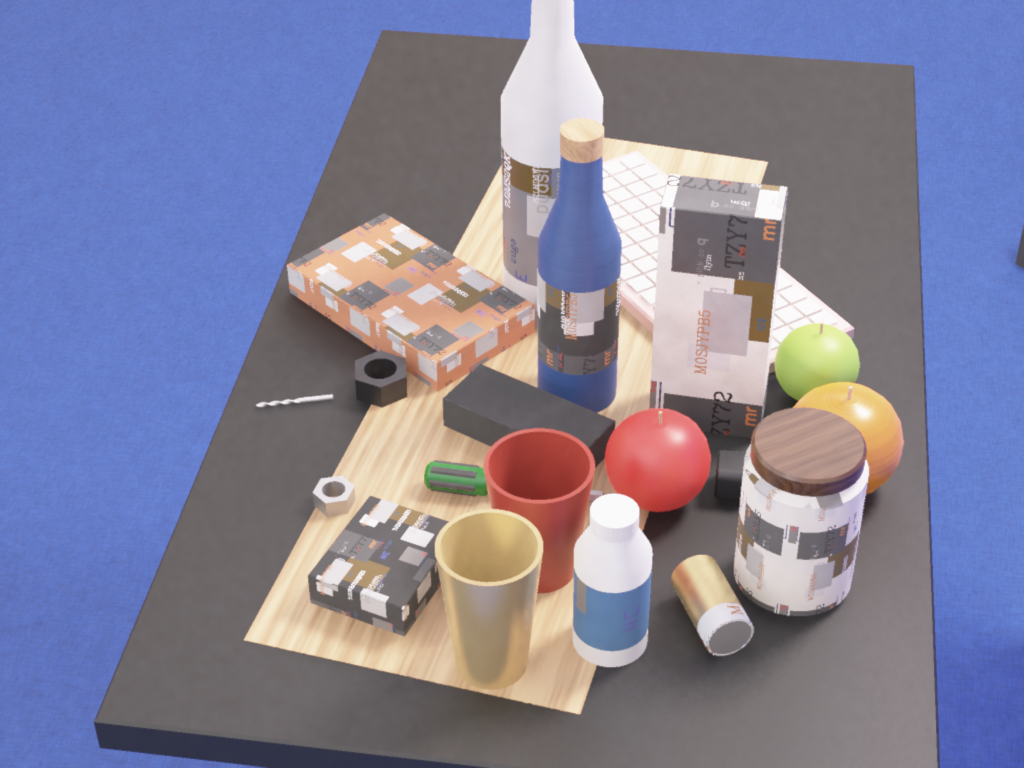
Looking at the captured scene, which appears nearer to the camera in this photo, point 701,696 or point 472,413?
point 701,696

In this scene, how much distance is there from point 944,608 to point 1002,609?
0.237 ft

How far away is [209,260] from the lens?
2.881 metres

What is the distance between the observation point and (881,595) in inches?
48.19

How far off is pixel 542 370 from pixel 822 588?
0.938ft

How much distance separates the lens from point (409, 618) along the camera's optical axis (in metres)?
1.196

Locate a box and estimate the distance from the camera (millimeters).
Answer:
[716,300], 1273 millimeters

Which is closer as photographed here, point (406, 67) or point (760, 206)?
point (760, 206)

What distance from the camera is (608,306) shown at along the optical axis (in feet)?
4.302

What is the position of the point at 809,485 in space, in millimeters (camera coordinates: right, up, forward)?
(184, -63, 1132)

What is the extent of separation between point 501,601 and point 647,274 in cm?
44.9

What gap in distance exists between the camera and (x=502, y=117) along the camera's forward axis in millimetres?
1359

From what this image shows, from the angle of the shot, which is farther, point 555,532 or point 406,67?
point 406,67

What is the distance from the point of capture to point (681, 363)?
131.5cm

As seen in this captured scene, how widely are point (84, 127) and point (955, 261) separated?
1.497m

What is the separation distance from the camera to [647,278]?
1.476 metres

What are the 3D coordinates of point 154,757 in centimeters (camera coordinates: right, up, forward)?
(-41.5, -43.4, 212.4)

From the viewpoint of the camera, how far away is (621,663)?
1176 mm
